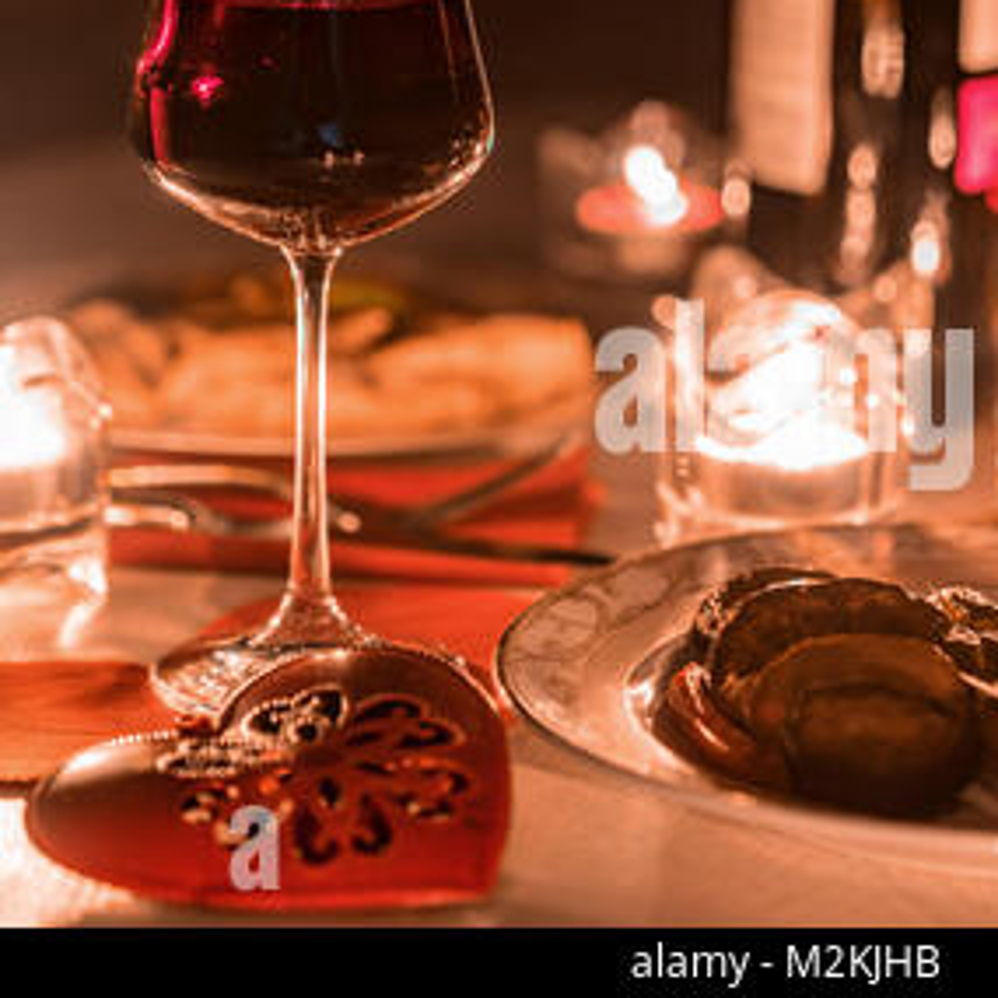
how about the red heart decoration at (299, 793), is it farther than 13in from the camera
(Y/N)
Y
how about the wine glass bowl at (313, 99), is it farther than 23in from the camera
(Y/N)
Y
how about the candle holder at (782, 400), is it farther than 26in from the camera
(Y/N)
Y
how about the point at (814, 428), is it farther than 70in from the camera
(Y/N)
N
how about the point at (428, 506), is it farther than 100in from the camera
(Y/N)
N
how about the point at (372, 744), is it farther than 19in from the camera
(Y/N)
Y
